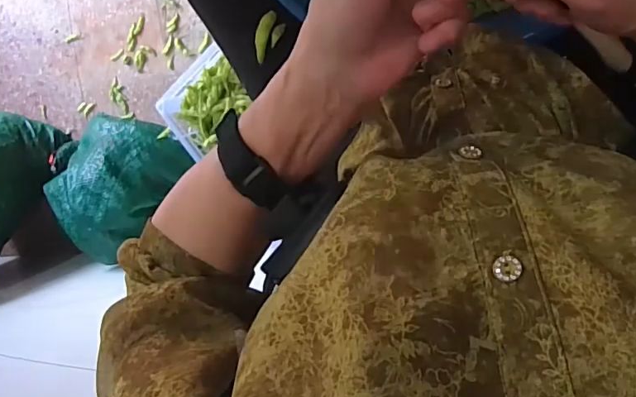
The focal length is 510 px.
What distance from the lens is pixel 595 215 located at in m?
0.203

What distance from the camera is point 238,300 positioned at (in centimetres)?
31.4

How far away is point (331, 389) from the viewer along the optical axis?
0.618 ft

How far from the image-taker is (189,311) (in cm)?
30.0

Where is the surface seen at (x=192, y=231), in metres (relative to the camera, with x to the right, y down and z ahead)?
(-0.081, 0.022, 0.319)

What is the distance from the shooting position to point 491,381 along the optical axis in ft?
0.609

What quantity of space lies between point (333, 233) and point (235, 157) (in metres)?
0.094

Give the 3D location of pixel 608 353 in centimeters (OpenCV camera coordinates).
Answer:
(10.4, 6.1, 16.0)

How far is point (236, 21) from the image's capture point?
1.714ft

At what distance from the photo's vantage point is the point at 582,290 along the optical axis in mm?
177

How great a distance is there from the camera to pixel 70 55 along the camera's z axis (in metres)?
1.265

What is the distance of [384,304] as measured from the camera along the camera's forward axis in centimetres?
20.0

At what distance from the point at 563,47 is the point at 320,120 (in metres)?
0.272

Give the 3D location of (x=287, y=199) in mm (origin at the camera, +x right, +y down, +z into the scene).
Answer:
(-18, 1, 296)
